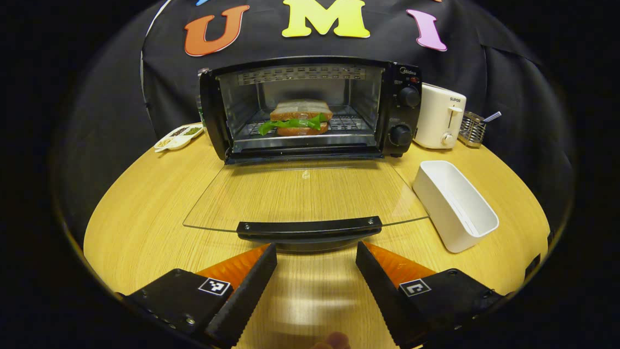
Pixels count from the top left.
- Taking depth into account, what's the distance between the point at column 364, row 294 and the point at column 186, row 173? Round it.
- approx. 36 cm
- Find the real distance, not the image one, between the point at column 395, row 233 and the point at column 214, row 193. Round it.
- approx. 26 cm
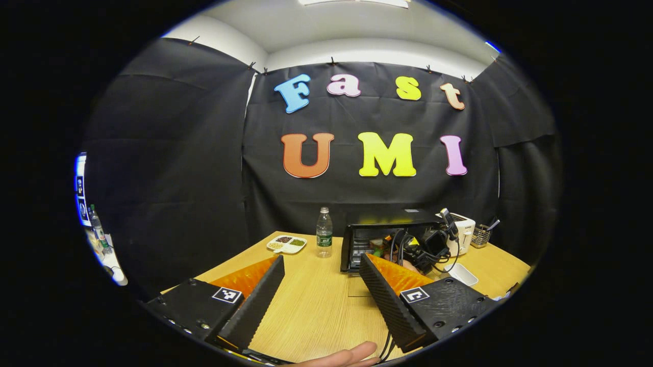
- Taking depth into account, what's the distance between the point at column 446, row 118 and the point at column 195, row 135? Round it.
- approx. 146 cm
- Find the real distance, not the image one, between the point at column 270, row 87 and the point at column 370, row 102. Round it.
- approx. 70 cm
